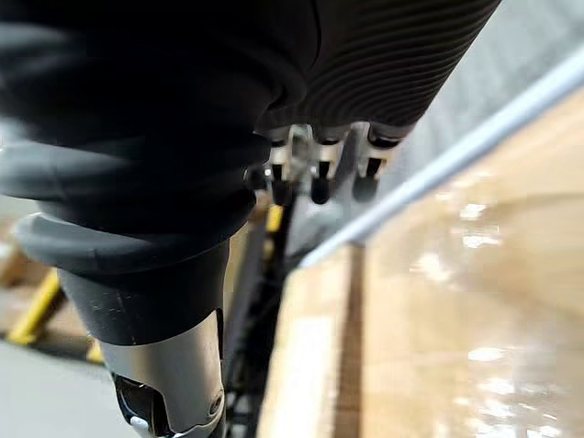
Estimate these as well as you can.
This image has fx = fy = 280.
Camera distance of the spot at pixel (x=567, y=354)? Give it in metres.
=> 0.092 metres from the camera.
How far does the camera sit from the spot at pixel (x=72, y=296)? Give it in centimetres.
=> Estimated at 6.0 centimetres.
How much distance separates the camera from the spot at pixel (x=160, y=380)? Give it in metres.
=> It's about 0.073 metres away.
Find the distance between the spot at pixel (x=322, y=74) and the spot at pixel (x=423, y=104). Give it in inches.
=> That's roughly 1.3 inches.
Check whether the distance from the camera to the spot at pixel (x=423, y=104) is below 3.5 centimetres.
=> No.
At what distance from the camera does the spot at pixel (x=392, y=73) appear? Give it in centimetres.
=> 6.9 centimetres, roughly.
